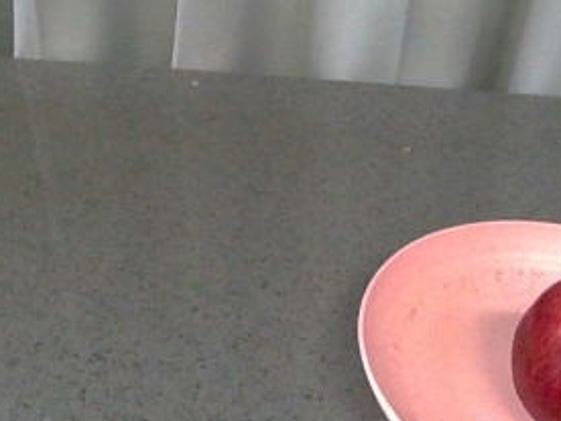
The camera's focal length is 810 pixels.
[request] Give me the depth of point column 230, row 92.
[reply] 0.718 m
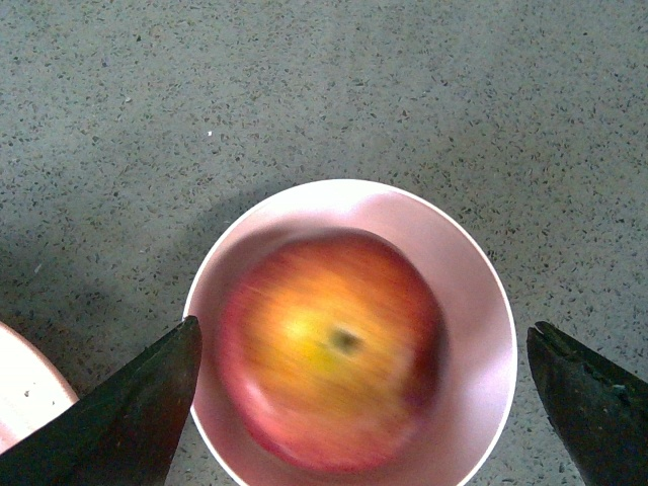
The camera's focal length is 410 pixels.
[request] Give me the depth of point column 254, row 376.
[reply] 0.111 m
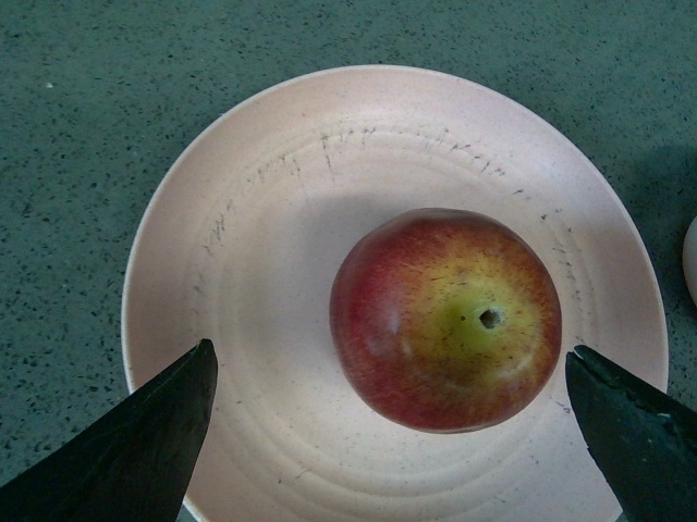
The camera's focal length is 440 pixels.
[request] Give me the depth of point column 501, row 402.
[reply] 0.124 m
